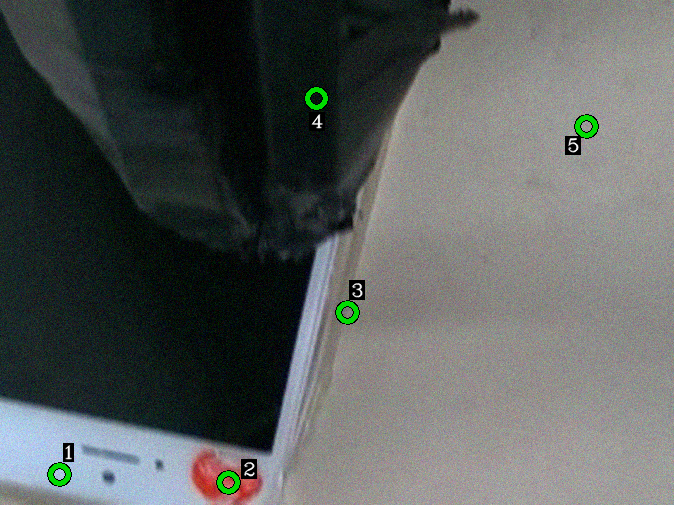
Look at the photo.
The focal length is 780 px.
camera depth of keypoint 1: 122 millimeters
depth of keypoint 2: 119 millimeters
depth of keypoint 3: 118 millimeters
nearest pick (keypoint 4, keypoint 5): keypoint 4
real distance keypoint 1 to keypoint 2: 28 millimeters
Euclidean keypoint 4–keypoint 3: 59 millimeters
